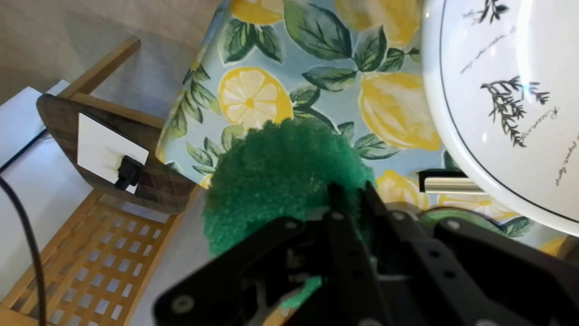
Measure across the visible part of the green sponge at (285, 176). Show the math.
Physical span: about 7.9 cm
Edge pixels: (206, 199), (358, 156)
Span in pixels = sqrt((358 - 206)^2 + (199 - 156)^2) = 158 px
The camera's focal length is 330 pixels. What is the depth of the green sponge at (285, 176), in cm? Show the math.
Depth = focal length * physical span / span in pixels = 330 * 7.9 / 158 = 16.5 cm
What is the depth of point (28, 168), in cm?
127.0
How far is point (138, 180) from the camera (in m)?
1.077
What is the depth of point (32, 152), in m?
1.308
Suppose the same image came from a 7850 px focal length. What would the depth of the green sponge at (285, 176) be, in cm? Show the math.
Depth = focal length * physical span / span in pixels = 7850 * 7.9 / 158 = 392.5 cm
